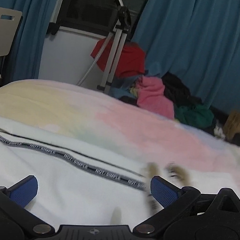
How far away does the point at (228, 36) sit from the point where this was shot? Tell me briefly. 1.38 metres or so.
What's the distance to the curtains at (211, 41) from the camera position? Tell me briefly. About 1.44 metres from the camera.
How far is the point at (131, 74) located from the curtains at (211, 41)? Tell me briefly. Approximately 0.92 metres.
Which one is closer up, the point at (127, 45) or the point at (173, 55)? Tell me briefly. The point at (127, 45) is nearer the lens.
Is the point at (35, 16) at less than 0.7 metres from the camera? no
